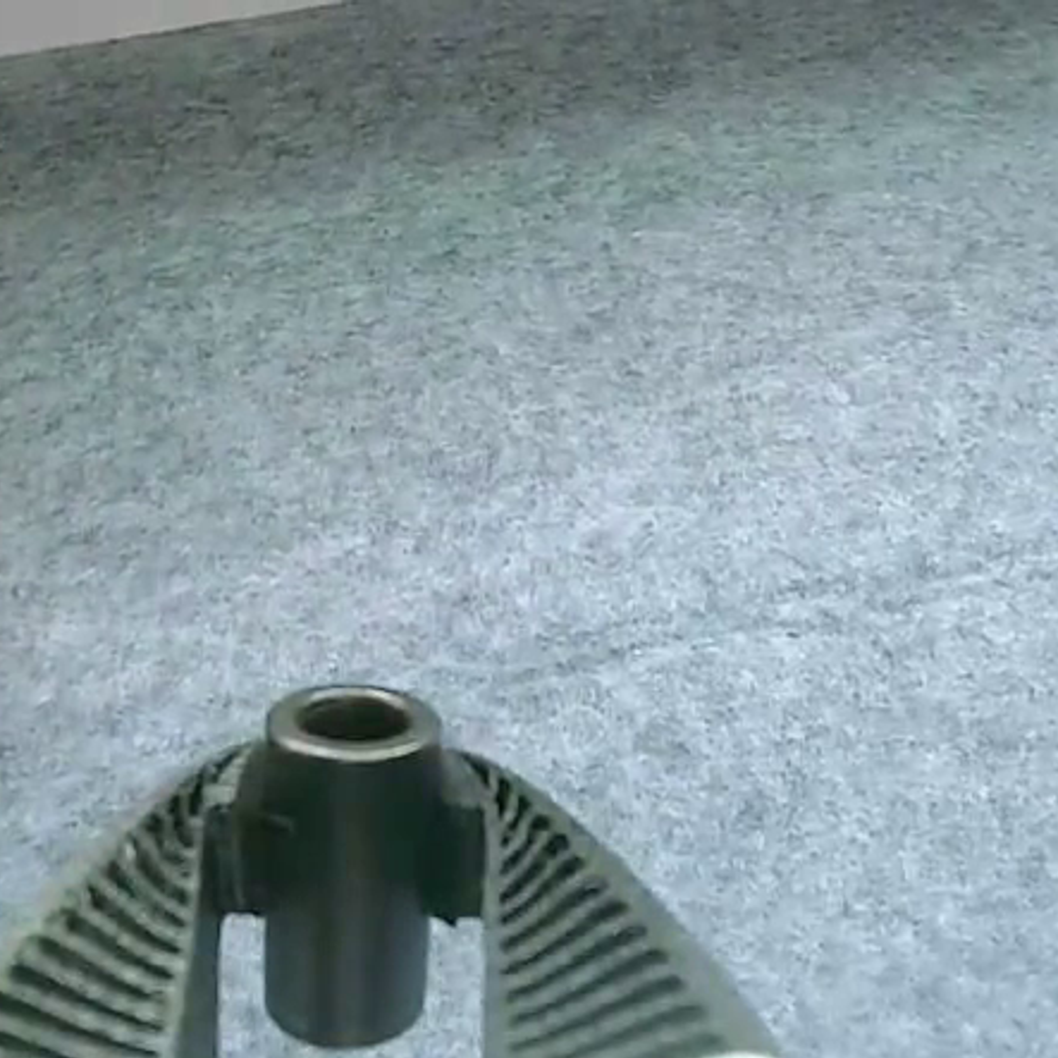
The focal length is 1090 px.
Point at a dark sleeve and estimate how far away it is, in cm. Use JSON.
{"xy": [347, 920], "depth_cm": 11.4}
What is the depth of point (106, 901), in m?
0.10
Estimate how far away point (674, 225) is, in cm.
31.1
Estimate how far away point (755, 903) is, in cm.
19.7
